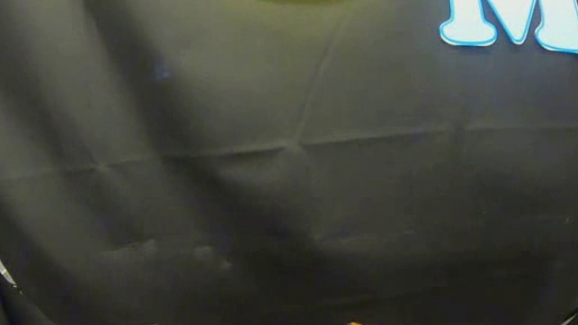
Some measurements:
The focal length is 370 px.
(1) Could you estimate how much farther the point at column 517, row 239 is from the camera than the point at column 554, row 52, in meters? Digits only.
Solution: 0.128
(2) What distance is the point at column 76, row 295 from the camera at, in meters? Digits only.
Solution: 0.559
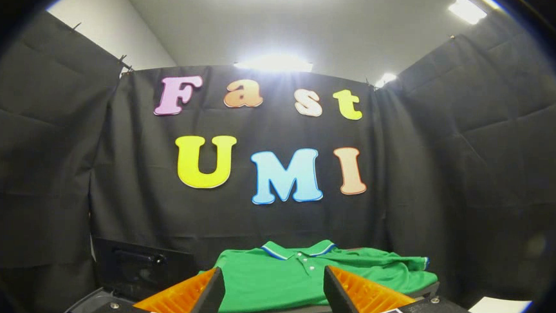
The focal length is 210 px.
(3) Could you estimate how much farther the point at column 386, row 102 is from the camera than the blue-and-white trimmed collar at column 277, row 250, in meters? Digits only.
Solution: 0.710
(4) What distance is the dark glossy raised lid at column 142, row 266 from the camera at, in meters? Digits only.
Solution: 0.398
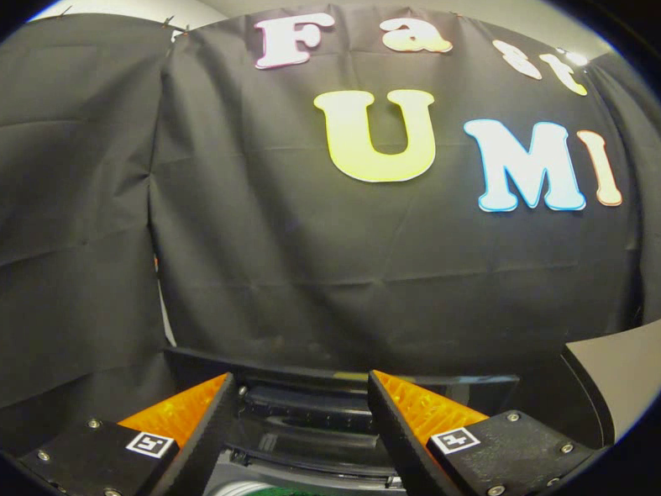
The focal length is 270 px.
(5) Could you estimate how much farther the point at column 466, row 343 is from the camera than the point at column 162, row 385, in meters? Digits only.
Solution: 0.122
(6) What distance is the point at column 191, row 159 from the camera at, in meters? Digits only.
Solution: 0.618
